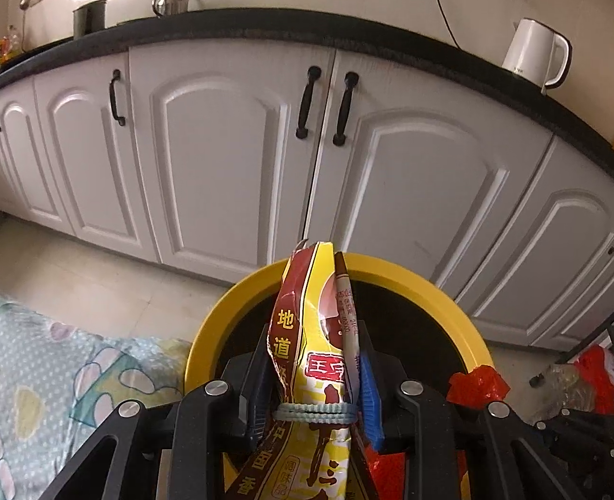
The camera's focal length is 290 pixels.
<question>In this picture, how far from the camera is the spot at (333, 274)?
(A) 36 cm
(B) 20 cm
(C) 11 cm
(D) 6 cm</question>
<answer>C</answer>
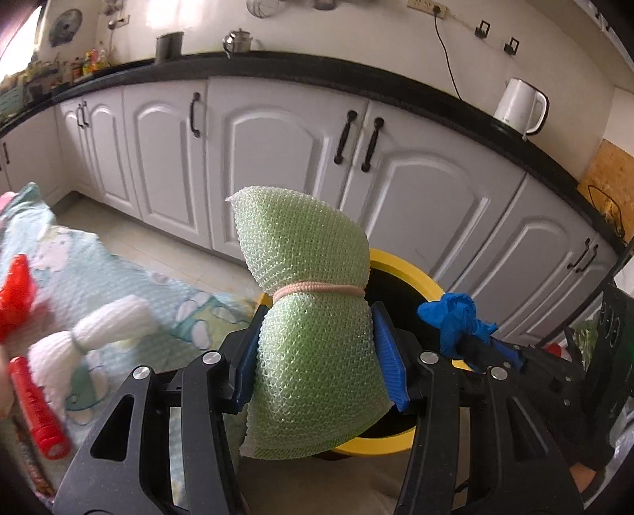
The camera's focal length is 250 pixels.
<question>In this picture, how far from the camera is the spot at (178, 123)?
(A) 54 cm
(B) 293 cm
(C) 167 cm
(D) 95 cm</question>
<answer>A</answer>
